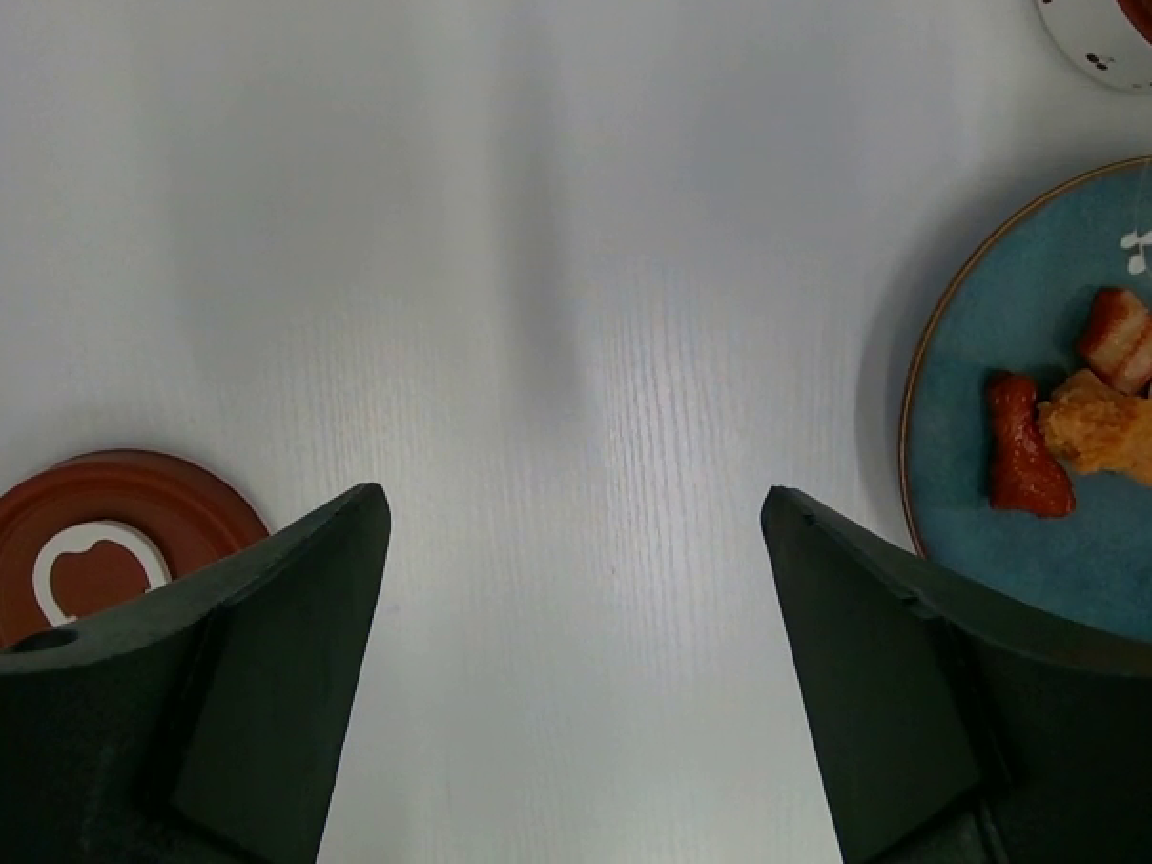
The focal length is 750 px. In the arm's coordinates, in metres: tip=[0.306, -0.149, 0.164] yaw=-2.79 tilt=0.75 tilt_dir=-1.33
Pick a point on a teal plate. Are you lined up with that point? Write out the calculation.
Teal plate: pixel (1110, 567)
Going straight down, the gripper lands at: (545, 413)
Error right in the picture ≈ 0.246 m
Error up in the picture ≈ -0.067 m
Picture right, in the arm's axes = (cos(yaw), sin(yaw)) = (cos(-2.79), sin(-2.79)) = (-0.939, -0.344)
Picture up, in the arm's axes = (-sin(yaw), cos(yaw)) = (0.344, -0.939)
Move = error right * picture right + error up * picture up = 0.246 * (-0.939, -0.344) + (-0.067) * (0.344, -0.939) = (-0.254, -0.022) m
New position = tip + move = (0.306, -0.149) + (-0.254, -0.022) = (0.052, -0.171) m
Distance to move = sqrt((-0.254)^2 + (-0.022)^2) = 0.255 m
Lined up (within 0.02 m)? 0.255 >= 0.02, so no
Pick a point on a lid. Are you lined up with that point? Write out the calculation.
Lid: pixel (102, 529)
Going straight down, the gripper lands at: (545, 413)
Error right in the picture ≈ -0.166 m
Error up in the picture ≈ -0.041 m
Picture right, in the arm's axes = (cos(yaw), sin(yaw)) = (cos(-2.79), sin(-2.79)) = (-0.939, -0.344)
Picture up, in the arm's axes = (-sin(yaw), cos(yaw)) = (0.344, -0.939)
Move = error right * picture right + error up * picture up = -0.166 * (-0.939, -0.344) + (-0.041) * (0.344, -0.939) = (0.142, 0.096) m
New position = tip + move = (0.306, -0.149) + (0.142, 0.096) = (0.448, -0.053) m
Distance to move = sqrt(0.142^2 + 0.096^2) = 0.171 m
Lined up (within 0.02 m)? 0.171 >= 0.02, so no
